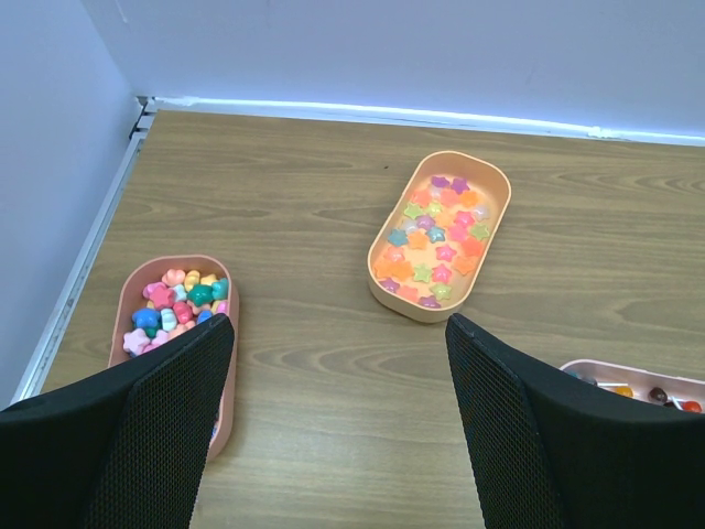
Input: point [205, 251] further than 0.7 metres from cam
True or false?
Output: False
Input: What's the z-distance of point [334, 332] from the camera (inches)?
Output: About 16.7 inches from the camera.
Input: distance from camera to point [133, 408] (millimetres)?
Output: 85 millimetres.
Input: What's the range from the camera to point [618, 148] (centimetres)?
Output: The camera is 53.5 centimetres from point [618, 148].
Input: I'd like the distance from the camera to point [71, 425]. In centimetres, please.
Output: Close to 6.7 centimetres.
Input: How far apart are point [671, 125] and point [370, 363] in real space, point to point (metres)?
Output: approx 0.498 metres
